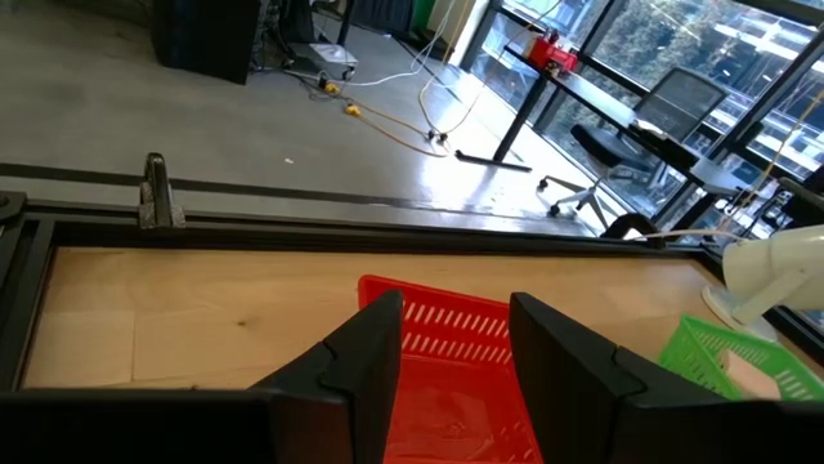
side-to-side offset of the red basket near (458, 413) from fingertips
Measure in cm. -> 1.8 cm right, approximately.
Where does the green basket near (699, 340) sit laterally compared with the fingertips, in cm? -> Approximately 24.5 cm right.
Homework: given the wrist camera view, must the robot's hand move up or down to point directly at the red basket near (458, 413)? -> Shift down.
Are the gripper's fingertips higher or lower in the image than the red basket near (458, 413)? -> The gripper's fingertips are higher in the image.
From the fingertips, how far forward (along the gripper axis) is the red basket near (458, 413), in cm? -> Close to 12.3 cm.
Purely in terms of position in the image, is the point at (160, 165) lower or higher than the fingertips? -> In the image, the point at (160, 165) appears higher than the fingertips.
